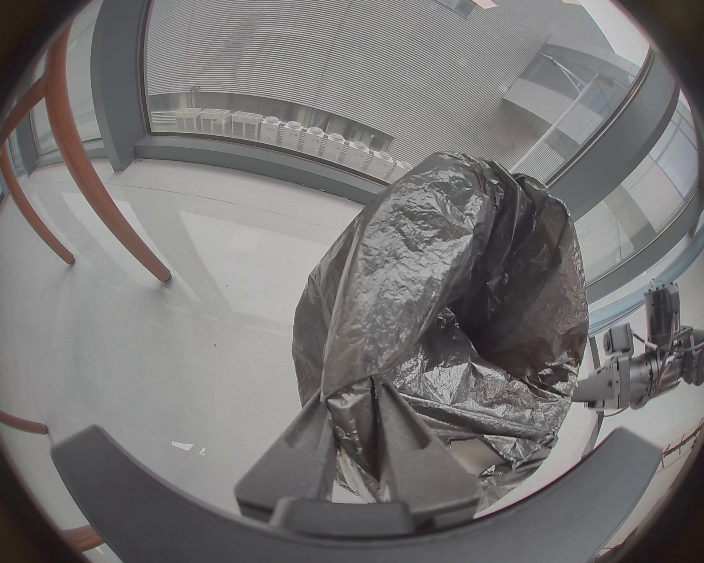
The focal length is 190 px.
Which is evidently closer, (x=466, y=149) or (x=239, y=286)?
(x=239, y=286)

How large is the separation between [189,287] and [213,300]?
0.060 metres

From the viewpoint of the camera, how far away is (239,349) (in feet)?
0.937

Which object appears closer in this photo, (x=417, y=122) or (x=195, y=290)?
(x=195, y=290)

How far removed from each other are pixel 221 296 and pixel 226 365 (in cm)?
12.6

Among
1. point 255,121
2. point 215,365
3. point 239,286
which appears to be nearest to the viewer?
point 215,365

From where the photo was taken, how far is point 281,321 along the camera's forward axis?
0.335 m

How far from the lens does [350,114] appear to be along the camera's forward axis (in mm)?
422

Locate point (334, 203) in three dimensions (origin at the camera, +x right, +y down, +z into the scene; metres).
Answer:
(-0.055, -0.234, 0.539)

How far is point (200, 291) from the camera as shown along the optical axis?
11.73 inches

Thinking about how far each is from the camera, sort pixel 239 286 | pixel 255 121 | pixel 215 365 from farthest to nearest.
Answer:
1. pixel 255 121
2. pixel 239 286
3. pixel 215 365

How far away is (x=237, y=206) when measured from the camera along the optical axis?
1.354 feet

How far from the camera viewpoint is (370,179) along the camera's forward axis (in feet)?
1.955

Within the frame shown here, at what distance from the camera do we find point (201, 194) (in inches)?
15.33

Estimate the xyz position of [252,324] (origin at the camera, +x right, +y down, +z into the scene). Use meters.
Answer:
(-0.180, 0.077, 0.312)

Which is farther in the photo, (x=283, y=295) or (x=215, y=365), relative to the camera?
(x=283, y=295)

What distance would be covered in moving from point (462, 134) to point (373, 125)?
0.873 ft

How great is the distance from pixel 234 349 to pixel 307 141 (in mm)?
589

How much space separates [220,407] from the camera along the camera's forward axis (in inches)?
9.10

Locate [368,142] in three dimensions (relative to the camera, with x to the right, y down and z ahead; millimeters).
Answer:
(45, -420, 494)

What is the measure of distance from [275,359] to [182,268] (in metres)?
0.260

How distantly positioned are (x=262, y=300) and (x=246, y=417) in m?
0.208

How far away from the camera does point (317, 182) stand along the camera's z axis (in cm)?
53.3
